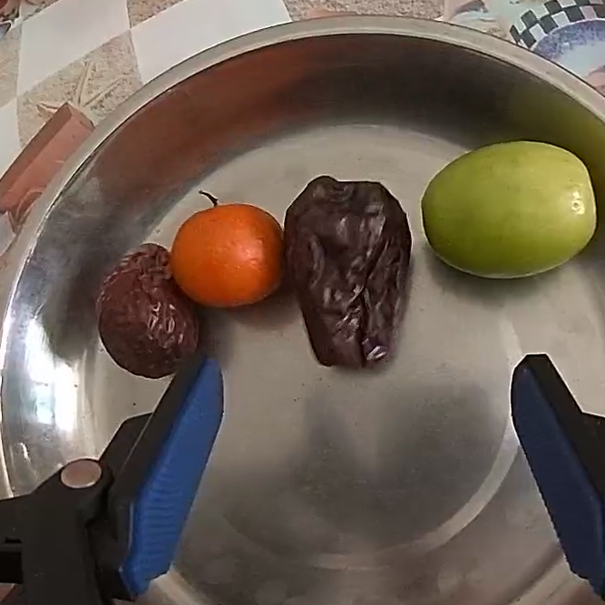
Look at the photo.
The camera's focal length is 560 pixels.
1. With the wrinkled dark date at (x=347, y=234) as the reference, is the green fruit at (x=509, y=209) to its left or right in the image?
Right.
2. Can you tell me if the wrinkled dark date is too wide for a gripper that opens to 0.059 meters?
No.
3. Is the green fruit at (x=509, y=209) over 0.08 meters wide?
No.
